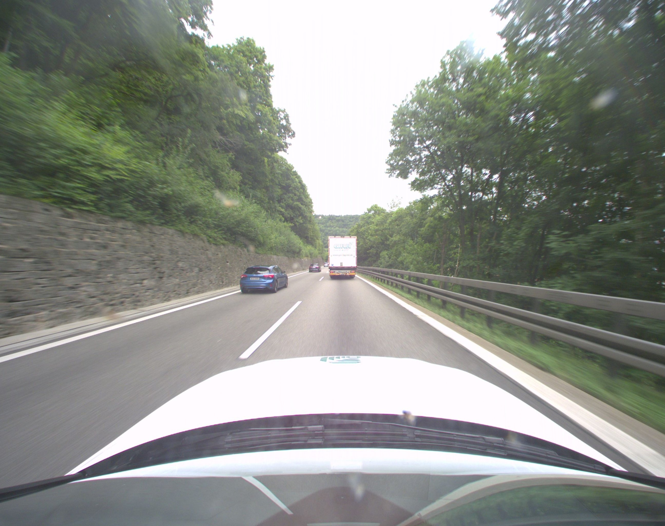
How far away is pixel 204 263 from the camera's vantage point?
12954 mm

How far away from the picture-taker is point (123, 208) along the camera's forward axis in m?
8.69

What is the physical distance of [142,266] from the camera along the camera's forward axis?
884 centimetres

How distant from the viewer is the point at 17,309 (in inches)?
204

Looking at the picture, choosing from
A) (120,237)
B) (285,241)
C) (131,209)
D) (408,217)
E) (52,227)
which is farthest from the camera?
(408,217)

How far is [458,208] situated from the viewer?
1662 centimetres

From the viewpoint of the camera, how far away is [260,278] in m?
11.4

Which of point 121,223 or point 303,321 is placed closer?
point 303,321

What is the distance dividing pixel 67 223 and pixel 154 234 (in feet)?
10.7

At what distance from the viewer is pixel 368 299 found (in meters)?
10.3

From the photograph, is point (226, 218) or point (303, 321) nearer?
point (303, 321)

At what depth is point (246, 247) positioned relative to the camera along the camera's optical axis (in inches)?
804

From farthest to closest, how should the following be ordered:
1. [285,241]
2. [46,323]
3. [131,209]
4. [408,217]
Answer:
1. [408,217]
2. [285,241]
3. [131,209]
4. [46,323]

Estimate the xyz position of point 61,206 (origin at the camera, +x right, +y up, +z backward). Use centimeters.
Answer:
(-751, 148, -677)

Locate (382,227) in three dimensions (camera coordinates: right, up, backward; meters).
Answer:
(9.36, 6.89, -51.36)

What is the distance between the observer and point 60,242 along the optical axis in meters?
6.39

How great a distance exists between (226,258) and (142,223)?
252 inches

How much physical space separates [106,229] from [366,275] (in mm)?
24214

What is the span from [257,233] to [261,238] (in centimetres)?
186

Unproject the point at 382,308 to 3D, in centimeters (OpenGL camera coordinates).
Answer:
(153, -156, -837)

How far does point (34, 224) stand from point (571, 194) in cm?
1805

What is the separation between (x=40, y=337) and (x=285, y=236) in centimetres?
3140

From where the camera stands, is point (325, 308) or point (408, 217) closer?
point (325, 308)
